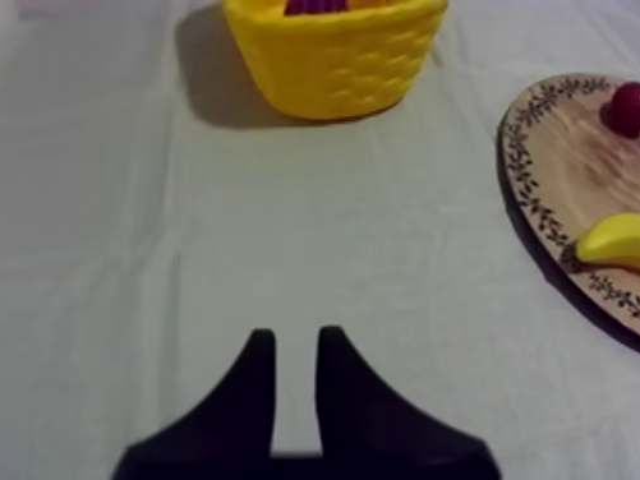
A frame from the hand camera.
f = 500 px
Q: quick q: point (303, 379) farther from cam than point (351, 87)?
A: No
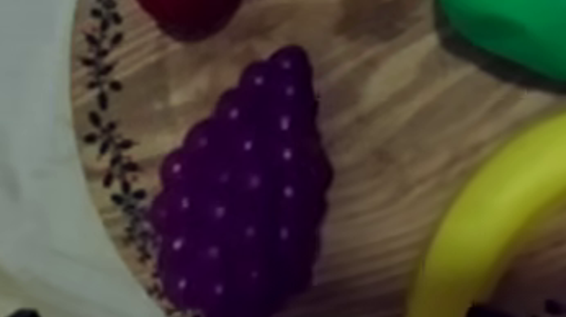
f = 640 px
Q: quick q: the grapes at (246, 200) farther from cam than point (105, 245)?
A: No
